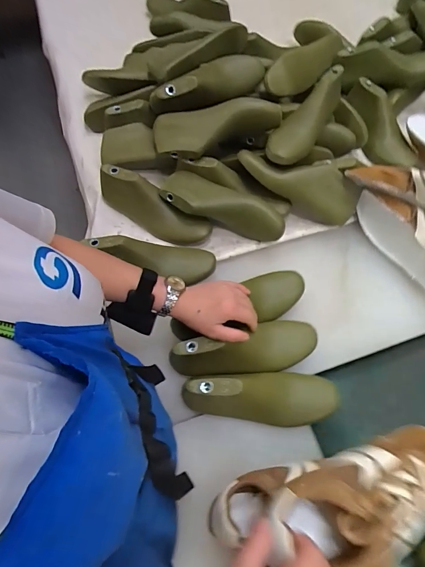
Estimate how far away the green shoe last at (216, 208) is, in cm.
65.2
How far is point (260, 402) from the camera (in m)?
0.48
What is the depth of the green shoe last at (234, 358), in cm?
55.5
